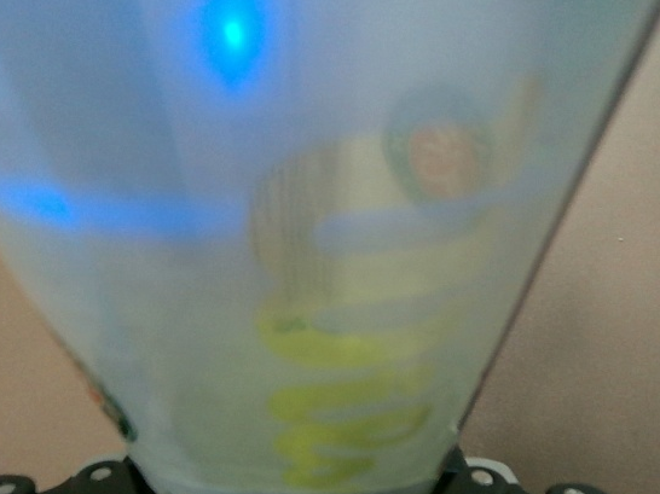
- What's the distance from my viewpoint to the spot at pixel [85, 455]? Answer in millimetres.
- Roughly 163 mm from the viewpoint.
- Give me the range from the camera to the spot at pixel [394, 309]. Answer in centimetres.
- Around 10.5 cm.
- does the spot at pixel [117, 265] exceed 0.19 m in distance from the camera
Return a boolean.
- False
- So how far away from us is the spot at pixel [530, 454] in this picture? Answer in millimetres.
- About 165 mm.
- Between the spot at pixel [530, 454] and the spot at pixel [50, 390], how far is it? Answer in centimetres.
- Roughly 18.3 cm in a straight line.
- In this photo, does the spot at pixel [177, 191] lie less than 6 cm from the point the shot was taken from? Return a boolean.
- False
